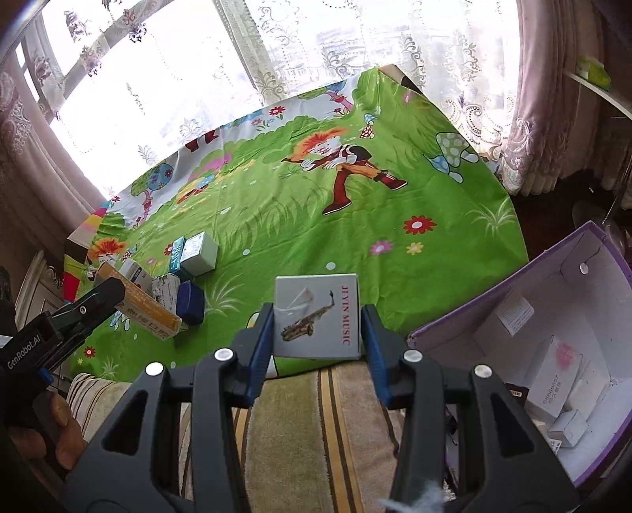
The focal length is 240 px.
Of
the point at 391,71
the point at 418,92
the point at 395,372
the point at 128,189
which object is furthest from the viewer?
the point at 128,189

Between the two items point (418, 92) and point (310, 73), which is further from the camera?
point (310, 73)

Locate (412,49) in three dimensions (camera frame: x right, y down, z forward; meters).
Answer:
(0.265, -0.559, 0.485)

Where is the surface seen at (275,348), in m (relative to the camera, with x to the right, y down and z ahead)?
(-0.020, 0.047, 0.102)

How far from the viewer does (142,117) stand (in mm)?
503

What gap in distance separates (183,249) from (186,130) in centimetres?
48.1

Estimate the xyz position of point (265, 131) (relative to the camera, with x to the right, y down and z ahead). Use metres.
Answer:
(-0.137, -0.287, 0.553)

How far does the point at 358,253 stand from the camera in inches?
10.09

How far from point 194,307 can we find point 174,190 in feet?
1.477

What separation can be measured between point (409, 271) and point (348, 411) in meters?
0.140

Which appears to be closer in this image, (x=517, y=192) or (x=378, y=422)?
(x=378, y=422)

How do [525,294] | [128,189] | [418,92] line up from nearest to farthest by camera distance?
[525,294], [418,92], [128,189]

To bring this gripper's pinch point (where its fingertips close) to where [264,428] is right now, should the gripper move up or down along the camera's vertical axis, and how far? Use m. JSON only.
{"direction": "down", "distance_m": 0.088}

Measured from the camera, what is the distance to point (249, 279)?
0.280 m

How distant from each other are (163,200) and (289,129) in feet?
1.260

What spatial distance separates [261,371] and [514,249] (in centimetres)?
25.4

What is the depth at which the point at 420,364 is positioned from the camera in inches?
2.83

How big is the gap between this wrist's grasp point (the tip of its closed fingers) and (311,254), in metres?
0.148

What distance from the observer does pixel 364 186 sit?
32.2 cm

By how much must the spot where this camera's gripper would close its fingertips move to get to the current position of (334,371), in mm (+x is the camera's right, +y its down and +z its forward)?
(12, 71, 58)

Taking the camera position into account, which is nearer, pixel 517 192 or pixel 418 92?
pixel 418 92

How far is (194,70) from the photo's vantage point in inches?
18.69

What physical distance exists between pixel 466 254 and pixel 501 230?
57mm

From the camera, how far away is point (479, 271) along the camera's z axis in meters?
0.196

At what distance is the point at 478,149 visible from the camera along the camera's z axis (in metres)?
0.765

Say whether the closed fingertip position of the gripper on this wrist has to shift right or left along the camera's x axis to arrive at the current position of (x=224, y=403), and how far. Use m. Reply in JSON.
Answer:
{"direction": "left", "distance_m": 0.029}

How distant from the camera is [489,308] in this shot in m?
0.192
